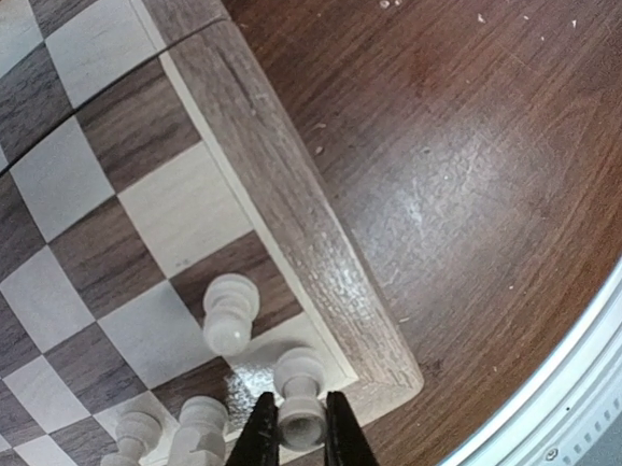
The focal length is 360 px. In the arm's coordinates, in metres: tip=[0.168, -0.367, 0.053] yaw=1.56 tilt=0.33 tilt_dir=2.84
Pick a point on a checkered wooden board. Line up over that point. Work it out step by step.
Checkered wooden board: at (93, 214)
Going straight down, the gripper lands at: (302, 408)
Offset right in the picture ≈ -0.063 m
Offset up in the picture ≈ 0.053 m
Picture right, in the arm's axes = (cos(yaw), sin(yaw)) = (cos(1.56), sin(1.56)) = (0.011, 1.000)
Picture up, in the arm's axes = (-sin(yaw), cos(yaw)) = (-1.000, 0.011)
Move = offset right * picture right + offset up * picture up = -0.063 * (0.011, 1.000) + 0.053 * (-1.000, 0.011) = (-0.054, -0.062) m
New position = tip + move = (0.168, -0.367) + (-0.054, -0.062) = (0.114, -0.429) m
Distance to move = sqrt((-0.054)^2 + (-0.062)^2) = 0.082 m
Lined up before moving (within 0.02 m)? 0.082 >= 0.02, so no
